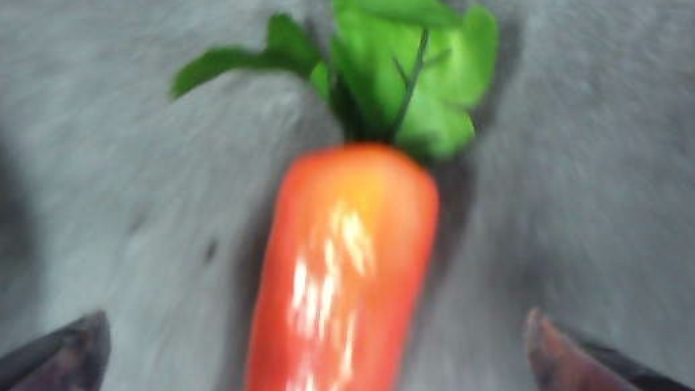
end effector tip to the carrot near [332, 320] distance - 0.3 cm
